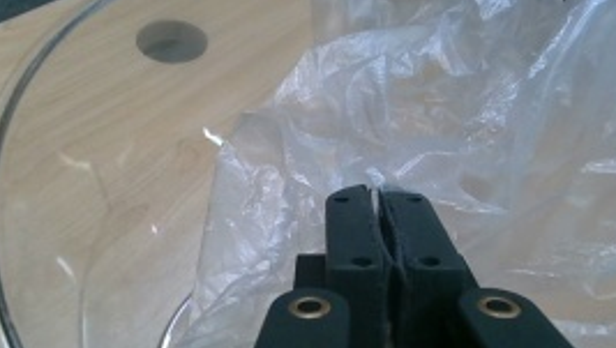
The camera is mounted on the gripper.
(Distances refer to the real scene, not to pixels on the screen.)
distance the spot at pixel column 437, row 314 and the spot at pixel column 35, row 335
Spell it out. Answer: two hundred two millimetres
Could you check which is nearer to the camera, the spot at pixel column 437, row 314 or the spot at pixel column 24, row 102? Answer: the spot at pixel column 437, row 314
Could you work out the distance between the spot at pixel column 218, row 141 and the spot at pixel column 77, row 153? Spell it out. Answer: seventy-eight millimetres
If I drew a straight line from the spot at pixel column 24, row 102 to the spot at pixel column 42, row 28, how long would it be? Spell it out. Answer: seventy-two millimetres
